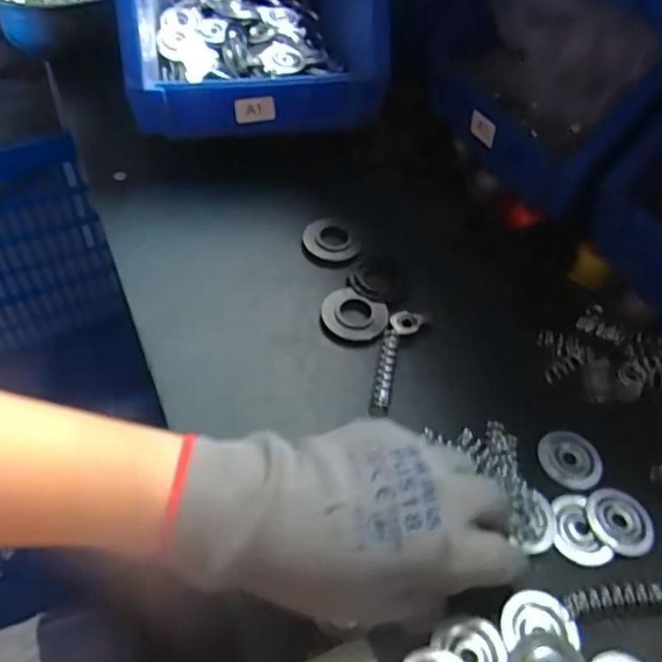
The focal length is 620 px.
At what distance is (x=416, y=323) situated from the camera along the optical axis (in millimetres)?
406

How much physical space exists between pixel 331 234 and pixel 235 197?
9.4 centimetres

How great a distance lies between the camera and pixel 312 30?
0.60 m

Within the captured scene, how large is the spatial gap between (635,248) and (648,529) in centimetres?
18.2

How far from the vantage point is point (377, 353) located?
1.289ft

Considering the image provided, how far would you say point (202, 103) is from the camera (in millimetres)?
442

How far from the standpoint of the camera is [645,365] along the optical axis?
38.9cm

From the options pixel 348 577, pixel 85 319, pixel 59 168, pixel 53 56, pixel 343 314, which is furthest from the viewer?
pixel 85 319

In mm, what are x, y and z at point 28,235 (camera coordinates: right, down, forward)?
(-451, -143, 896)

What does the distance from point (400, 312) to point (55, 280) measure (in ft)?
2.47

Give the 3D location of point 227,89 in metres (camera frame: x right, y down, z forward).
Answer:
(-0.075, -0.176, 0.438)

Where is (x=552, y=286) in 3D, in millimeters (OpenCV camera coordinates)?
(153, -31, 432)

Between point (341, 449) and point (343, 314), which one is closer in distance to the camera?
point (341, 449)

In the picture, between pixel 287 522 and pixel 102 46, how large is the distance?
18.25 inches

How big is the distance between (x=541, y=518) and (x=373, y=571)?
0.414 feet

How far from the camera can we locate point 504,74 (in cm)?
47.8

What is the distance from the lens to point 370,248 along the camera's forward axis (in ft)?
1.49

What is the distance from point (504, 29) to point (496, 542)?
1.228ft

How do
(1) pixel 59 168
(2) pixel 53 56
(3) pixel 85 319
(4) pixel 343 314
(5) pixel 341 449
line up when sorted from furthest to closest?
(3) pixel 85 319
(1) pixel 59 168
(2) pixel 53 56
(4) pixel 343 314
(5) pixel 341 449

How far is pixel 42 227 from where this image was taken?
89.8 cm

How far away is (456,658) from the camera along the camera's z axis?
11.47 inches

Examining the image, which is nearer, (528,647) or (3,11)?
(528,647)

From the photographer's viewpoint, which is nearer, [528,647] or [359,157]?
[528,647]
